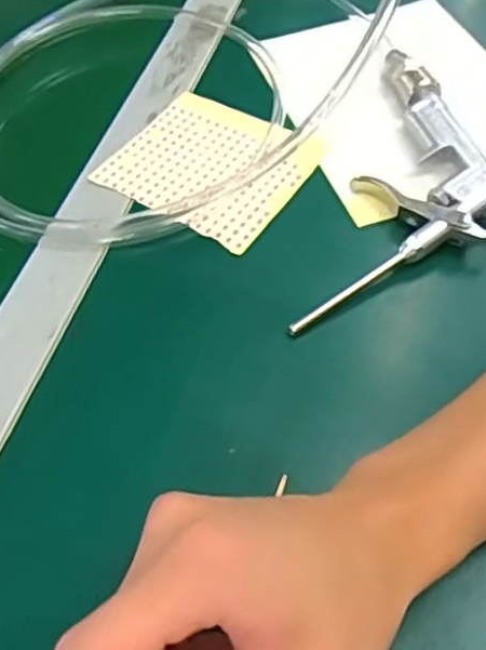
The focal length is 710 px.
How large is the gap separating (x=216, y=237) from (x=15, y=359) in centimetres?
12.8

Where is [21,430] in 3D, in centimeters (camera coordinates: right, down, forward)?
(-10.6, 5.0, 33.7)

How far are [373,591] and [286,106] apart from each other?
33.2 cm

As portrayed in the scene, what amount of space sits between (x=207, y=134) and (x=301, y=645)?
0.327 meters

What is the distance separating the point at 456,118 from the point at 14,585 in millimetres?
344

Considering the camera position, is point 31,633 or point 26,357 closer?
point 31,633

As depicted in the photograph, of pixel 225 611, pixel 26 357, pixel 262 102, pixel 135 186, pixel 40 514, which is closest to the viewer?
pixel 225 611

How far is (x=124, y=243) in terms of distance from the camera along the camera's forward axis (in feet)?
1.297

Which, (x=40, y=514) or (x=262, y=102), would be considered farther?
(x=262, y=102)

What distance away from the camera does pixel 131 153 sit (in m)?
0.444

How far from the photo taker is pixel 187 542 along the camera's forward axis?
210 mm

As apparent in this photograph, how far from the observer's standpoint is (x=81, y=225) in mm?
404

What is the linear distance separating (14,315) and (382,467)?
208mm

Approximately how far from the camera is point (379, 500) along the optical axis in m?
0.255

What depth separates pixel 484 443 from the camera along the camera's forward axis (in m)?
0.266

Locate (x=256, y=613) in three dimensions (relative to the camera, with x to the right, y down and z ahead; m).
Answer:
(0.004, 0.082, 0.204)

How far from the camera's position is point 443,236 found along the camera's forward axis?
376mm

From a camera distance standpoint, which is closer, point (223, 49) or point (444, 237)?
point (444, 237)

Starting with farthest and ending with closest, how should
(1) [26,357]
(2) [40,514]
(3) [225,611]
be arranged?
(1) [26,357], (2) [40,514], (3) [225,611]

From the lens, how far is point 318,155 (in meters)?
0.435

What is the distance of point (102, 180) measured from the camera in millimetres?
429

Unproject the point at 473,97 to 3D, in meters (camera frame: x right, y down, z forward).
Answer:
(0.142, -0.140, 0.443)

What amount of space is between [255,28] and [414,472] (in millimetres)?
396
